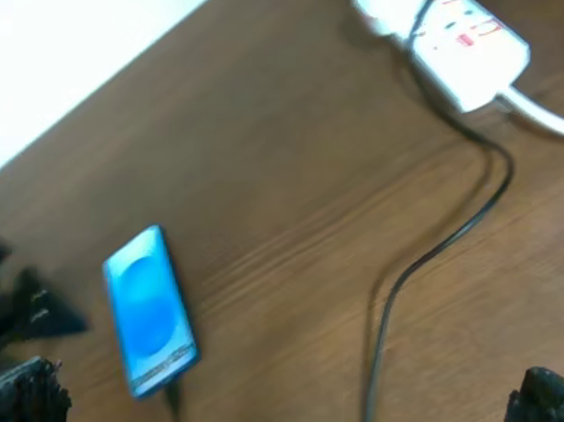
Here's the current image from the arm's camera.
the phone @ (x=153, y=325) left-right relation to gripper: Left.
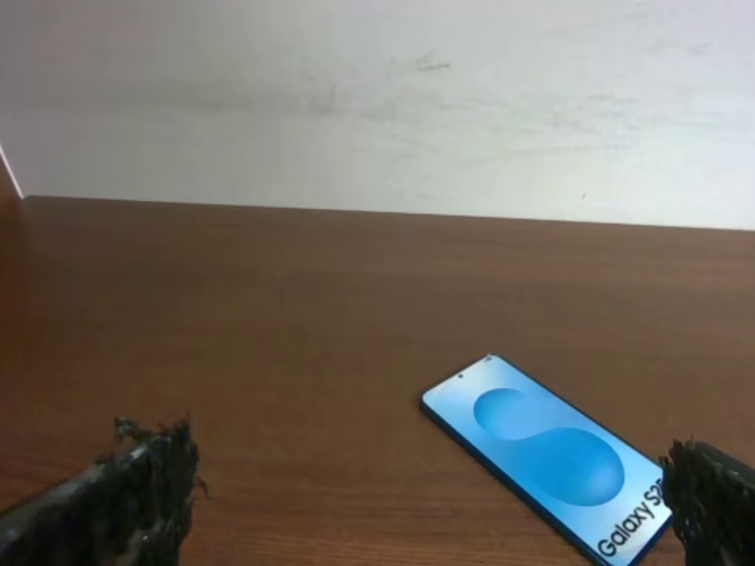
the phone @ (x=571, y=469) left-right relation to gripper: Right.
